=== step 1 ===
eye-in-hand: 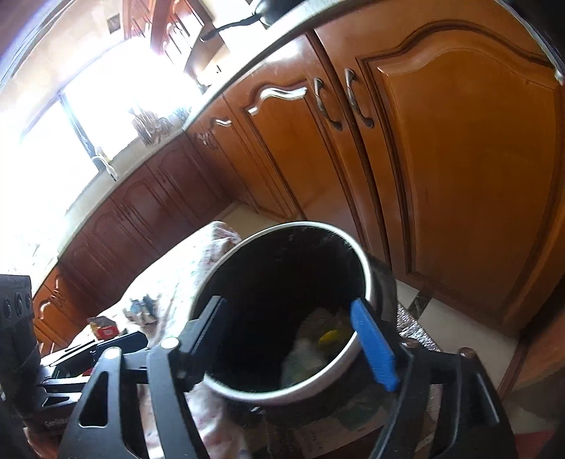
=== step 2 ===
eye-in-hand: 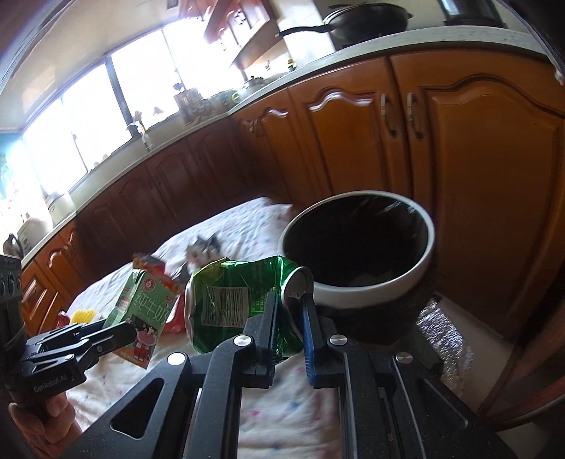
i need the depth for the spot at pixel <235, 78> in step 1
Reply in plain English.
I'd estimate 44.9 cm.
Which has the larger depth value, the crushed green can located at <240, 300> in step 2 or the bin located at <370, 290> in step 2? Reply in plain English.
Looks like the bin.
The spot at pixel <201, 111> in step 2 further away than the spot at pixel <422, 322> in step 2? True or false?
True
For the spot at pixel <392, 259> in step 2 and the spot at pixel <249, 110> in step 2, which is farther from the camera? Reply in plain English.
the spot at pixel <249, 110> in step 2
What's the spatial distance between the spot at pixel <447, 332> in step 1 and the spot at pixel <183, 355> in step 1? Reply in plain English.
They're about 62.7 cm apart.
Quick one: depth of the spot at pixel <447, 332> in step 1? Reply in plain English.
It's roughly 42.9 cm from the lens.
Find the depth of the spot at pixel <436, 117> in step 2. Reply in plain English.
Maybe 30.5 cm.
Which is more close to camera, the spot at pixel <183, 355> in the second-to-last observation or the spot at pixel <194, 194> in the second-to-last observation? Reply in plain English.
The spot at pixel <183, 355> in the second-to-last observation sits closer.
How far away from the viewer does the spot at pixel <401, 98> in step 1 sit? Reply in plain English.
Around 23.2 cm.
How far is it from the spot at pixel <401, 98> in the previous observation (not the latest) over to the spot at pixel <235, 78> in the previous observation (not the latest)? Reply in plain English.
About 43.9 cm, straight-line.
